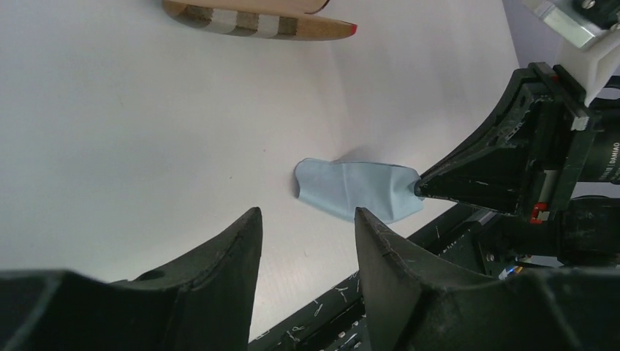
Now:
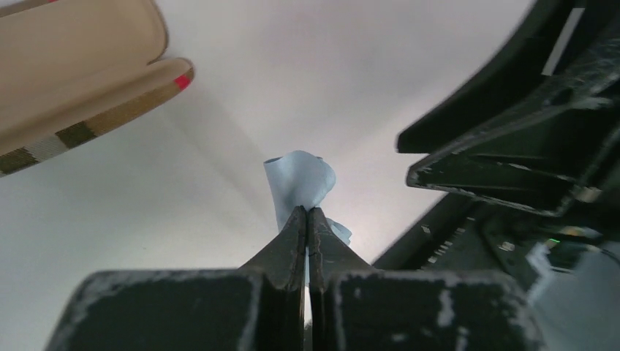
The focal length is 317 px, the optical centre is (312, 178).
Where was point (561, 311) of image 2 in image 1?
hidden
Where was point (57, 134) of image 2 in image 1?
[280, 17]
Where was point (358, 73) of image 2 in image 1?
[420, 92]
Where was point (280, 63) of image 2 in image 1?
[379, 60]
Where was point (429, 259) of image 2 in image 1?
[441, 250]
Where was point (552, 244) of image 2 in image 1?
[509, 272]
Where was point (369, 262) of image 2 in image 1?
[406, 235]
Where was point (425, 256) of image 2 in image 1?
[438, 247]
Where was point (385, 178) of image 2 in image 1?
hidden
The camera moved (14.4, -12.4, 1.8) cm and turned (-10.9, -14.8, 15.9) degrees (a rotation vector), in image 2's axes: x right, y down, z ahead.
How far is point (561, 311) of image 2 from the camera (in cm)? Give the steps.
In image 1: hidden, so can't triangulate
Estimated depth: about 37.8 cm
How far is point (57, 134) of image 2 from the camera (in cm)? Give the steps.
In image 1: (280, 17)
Lens distortion: small
Corrected for the turn = (280, 17) rotated by (10.9, 14.8, -15.9) degrees = (306, -59)
Parallax in x = 306 - 57 = 249 px
Pixels from centre = 306 - 312 = -6 px
Depth = (focal length * move right - pixels from centre * move ahead) / parallax = (317 * 14.4 - (-6) * 1.8) / 249 = (4564.8 - (-10.8)) / 249 = 4575.6 / 249 = 18.4 cm
